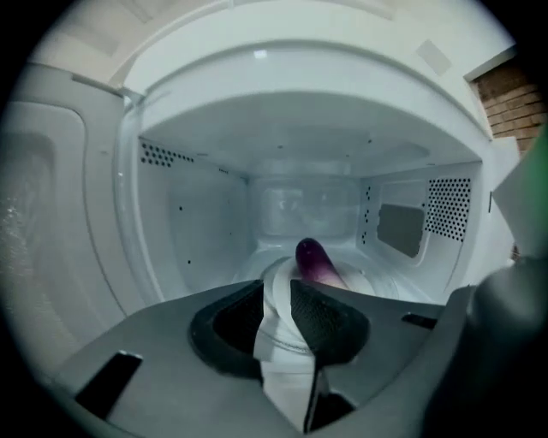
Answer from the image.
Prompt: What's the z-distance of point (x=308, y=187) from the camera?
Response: 30 centimetres

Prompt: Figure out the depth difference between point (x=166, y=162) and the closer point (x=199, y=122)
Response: 3 centimetres

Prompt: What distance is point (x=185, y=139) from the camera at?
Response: 10 centimetres

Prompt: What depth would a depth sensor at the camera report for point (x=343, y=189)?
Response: 29 centimetres

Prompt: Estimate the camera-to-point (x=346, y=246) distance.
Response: 29 centimetres

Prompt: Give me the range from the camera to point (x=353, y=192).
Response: 29 centimetres

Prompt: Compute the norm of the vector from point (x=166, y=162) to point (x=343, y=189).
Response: 34 centimetres

